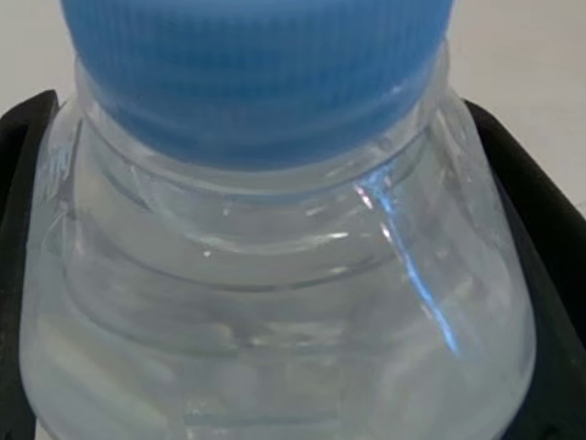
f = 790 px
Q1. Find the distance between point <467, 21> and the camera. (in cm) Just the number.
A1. 25.4

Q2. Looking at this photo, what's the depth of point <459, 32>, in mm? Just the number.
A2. 252

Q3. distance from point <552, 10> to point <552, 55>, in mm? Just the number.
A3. 17

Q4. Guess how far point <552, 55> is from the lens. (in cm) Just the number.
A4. 25.0

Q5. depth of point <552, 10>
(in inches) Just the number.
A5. 10.1

